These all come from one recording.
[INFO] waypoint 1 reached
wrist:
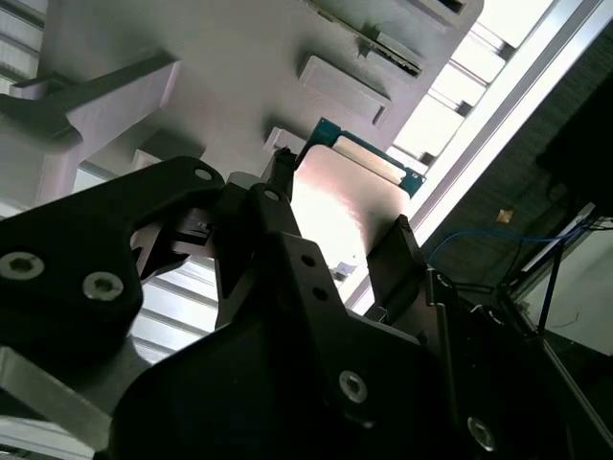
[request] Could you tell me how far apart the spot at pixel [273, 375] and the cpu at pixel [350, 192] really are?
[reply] 8.6 cm.
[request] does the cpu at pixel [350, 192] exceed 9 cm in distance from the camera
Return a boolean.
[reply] True
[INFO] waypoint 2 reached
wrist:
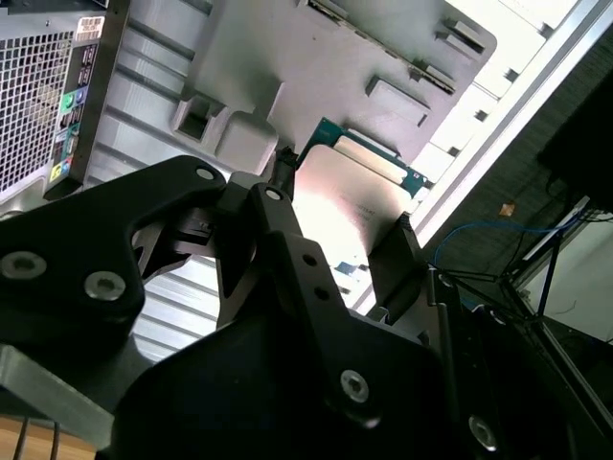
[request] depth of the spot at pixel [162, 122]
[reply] 35.1 cm.
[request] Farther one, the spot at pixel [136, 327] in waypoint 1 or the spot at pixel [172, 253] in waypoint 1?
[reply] The spot at pixel [136, 327] in waypoint 1.
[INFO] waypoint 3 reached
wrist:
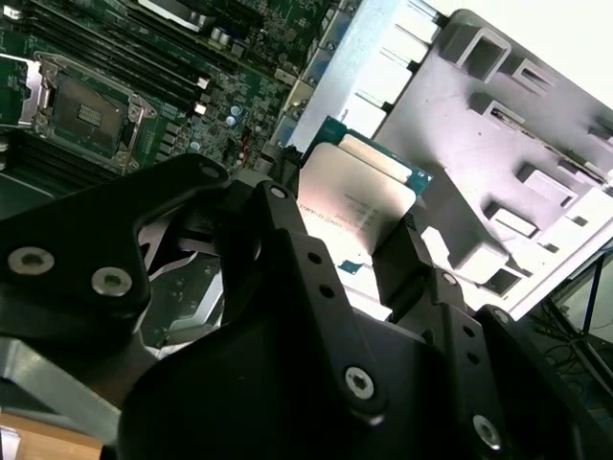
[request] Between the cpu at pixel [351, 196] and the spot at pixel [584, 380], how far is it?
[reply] 216.9 cm.
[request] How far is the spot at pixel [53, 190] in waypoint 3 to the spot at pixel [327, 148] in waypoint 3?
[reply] 33.7 cm.
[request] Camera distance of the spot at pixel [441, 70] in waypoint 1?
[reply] 22.9 cm.
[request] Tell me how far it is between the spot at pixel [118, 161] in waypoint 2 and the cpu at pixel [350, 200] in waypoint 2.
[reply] 30.6 cm.
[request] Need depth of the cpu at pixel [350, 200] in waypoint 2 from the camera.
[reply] 14.7 cm.
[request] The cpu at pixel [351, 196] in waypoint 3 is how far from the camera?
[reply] 14.4 cm.
